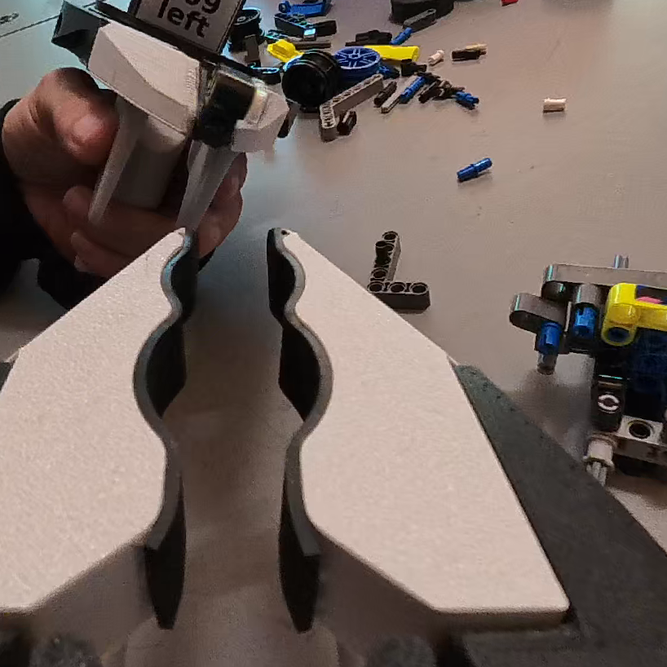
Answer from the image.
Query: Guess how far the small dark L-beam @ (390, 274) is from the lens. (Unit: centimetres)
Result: 26.5
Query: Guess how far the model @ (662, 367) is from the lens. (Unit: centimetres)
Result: 18.7
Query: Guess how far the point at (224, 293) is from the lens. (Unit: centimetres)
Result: 27.9
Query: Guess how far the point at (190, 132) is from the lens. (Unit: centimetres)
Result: 14.4
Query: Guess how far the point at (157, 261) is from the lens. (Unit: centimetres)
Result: 11.3
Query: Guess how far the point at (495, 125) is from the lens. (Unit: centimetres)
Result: 34.3
